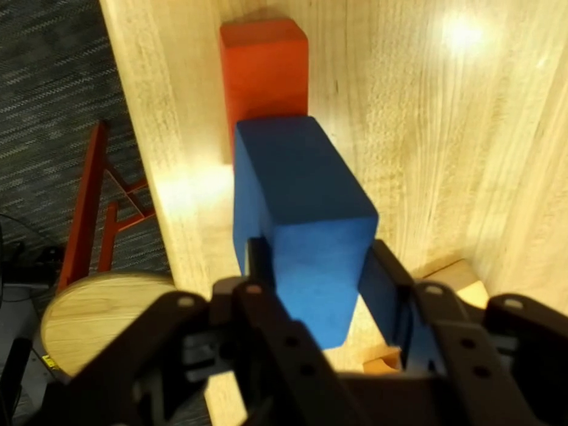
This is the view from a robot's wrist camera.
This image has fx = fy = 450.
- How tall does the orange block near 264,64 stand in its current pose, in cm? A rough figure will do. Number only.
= 4
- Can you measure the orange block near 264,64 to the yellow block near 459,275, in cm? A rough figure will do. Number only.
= 22
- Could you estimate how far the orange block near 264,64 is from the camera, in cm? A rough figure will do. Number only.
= 20
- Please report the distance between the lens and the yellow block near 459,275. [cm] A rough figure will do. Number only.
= 32
